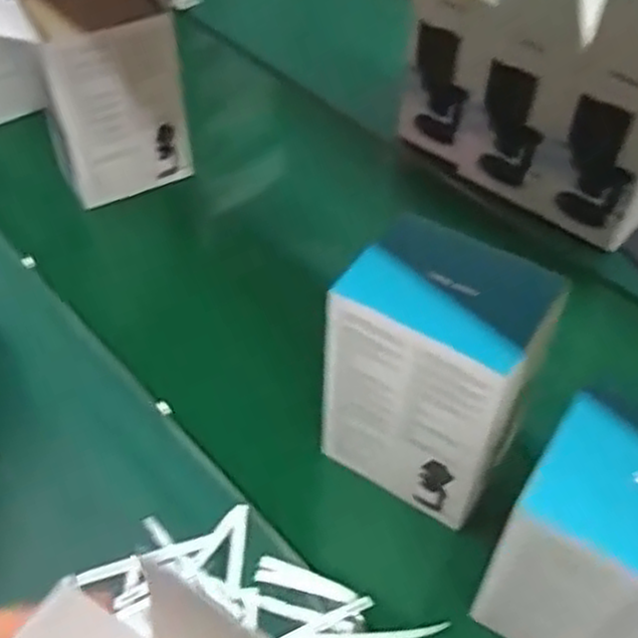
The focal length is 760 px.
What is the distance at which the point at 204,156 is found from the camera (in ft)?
5.56

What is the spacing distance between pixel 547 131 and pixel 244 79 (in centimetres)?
82.5

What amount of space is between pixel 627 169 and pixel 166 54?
0.54 m

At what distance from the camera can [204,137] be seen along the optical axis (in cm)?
167.2

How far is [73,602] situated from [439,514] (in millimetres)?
433

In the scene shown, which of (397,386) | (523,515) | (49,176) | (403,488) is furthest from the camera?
(49,176)

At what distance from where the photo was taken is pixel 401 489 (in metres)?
0.70

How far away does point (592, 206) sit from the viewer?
92.7cm

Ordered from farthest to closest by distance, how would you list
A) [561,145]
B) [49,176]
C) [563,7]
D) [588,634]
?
1. [49,176]
2. [561,145]
3. [563,7]
4. [588,634]

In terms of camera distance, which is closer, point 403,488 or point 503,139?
point 403,488

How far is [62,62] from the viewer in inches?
33.38

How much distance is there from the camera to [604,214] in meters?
0.92

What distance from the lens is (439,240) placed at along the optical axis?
2.005 feet

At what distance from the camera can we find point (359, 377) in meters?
0.63

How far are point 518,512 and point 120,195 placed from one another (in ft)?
2.36

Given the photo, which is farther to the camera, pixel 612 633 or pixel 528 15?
pixel 528 15

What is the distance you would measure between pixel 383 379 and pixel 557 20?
18.21 inches

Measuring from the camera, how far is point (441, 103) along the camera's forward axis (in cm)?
101.7

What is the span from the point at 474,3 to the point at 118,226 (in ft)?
1.79

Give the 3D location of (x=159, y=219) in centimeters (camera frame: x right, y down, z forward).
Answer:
(-22.6, -14.1, 108.0)

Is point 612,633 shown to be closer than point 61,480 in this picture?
Yes

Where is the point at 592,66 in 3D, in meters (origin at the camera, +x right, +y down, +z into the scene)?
(0.295, -0.272, 0.826)

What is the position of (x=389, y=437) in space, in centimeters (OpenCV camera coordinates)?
(6.1, 10.4, 66.7)
